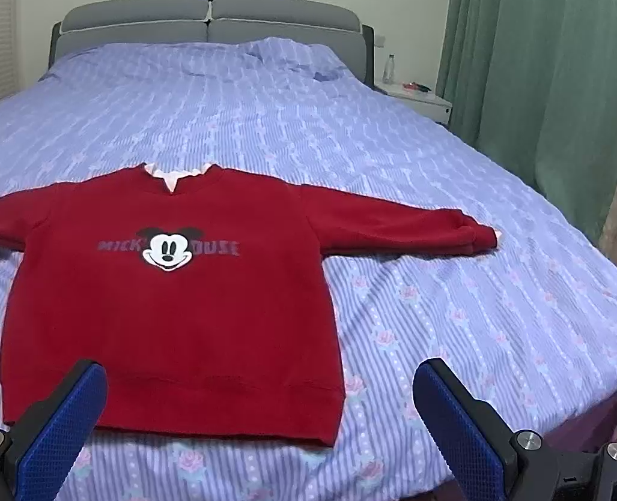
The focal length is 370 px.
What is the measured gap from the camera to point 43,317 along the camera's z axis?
29.2cm

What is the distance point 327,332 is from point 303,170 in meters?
0.344

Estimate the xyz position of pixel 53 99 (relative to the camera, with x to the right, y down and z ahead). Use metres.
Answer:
(-0.797, -0.495, 0.909)

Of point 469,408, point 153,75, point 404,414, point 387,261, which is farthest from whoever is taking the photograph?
point 153,75

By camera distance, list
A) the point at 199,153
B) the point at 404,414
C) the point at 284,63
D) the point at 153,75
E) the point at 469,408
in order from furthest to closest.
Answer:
the point at 284,63, the point at 153,75, the point at 199,153, the point at 404,414, the point at 469,408

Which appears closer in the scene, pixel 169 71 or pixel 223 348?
pixel 223 348

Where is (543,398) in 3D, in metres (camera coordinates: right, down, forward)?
(0.263, 0.157, 0.325)

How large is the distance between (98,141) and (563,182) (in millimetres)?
1644

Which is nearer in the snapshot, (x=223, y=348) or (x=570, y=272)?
(x=223, y=348)

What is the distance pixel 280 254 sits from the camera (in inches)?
16.52

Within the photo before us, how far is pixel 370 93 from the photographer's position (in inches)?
51.67

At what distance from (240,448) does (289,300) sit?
0.159m

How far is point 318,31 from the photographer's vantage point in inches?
70.58

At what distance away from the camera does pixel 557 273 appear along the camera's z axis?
494 millimetres

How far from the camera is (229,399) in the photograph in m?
0.281

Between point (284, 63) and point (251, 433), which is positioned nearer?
point (251, 433)

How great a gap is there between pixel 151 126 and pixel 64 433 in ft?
2.512

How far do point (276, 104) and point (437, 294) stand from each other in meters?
0.711

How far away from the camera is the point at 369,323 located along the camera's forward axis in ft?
1.224

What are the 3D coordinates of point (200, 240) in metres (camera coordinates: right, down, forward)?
(-0.124, -0.012, 0.419)

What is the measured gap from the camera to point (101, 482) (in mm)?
213

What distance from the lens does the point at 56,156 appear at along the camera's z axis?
0.555 m

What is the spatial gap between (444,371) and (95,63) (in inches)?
69.89
